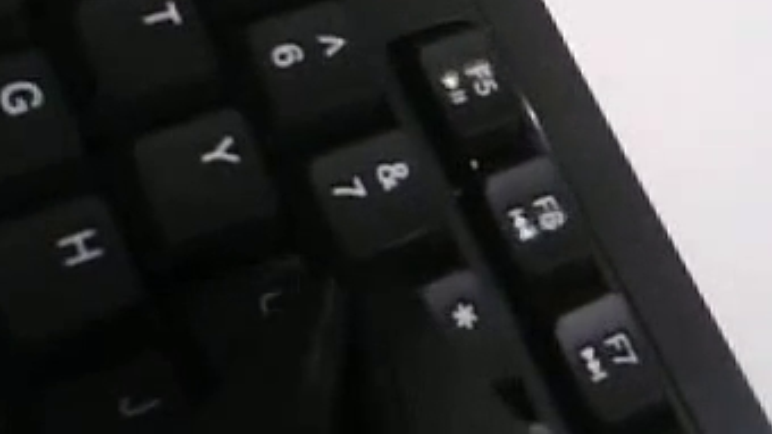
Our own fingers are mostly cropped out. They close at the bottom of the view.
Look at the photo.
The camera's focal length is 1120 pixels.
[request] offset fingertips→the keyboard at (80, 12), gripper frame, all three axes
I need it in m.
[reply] 0.032 metres to the left, 0.037 metres up and 0.029 metres forward
